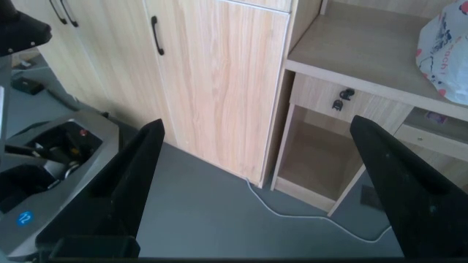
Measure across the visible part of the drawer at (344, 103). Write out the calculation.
Actual size ≈ 28.4 cm
Edge pixels: (292, 88), (402, 120)
Size in the image = √((402 - 292)² + (120 - 88)²) = 115 px
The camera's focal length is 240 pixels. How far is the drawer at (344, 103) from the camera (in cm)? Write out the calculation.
Depth = focal length · actual size / size in the image = 240 · 28.4 / 115 = 59.3 cm
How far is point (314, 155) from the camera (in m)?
1.081
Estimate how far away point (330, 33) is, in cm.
69.8
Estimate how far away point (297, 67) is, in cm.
61.1
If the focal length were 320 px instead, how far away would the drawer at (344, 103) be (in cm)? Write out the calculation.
Depth = focal length · actual size / size in the image = 320 · 28.4 / 115 = 79.0 cm
